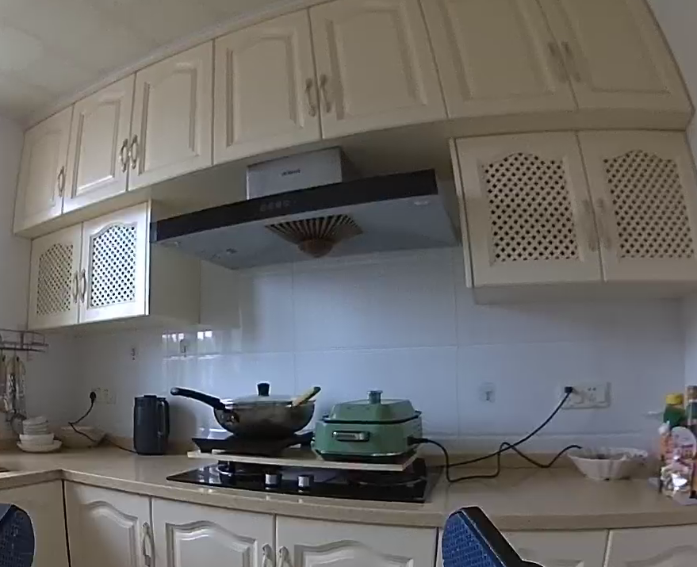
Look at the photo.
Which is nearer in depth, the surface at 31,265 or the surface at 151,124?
surface at 151,124
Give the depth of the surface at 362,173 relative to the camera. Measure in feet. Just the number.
5.3
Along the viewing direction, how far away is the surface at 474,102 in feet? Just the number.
4.3
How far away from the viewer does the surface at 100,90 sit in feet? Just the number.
6.1
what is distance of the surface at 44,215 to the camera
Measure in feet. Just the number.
6.0
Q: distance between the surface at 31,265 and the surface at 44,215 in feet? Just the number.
1.0
